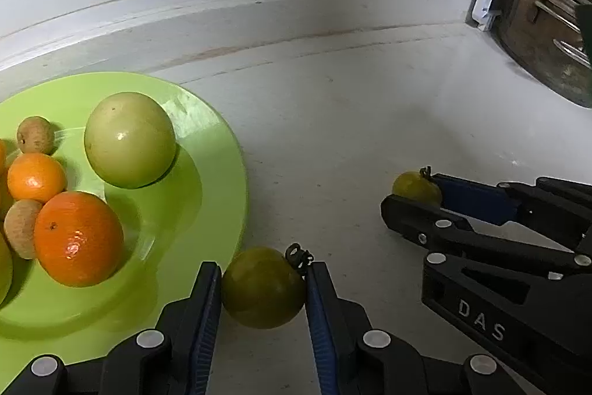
the green plate camera range: 16.5 centimeters
the green tomato at pixel (261, 291) camera range: 10.7 centimeters
the green tomato at pixel (261, 291) width (real): 2.5 centimeters
spatial distance the green plate at pixel (184, 221) to the green tomato at pixel (261, 291): 7.0 centimeters
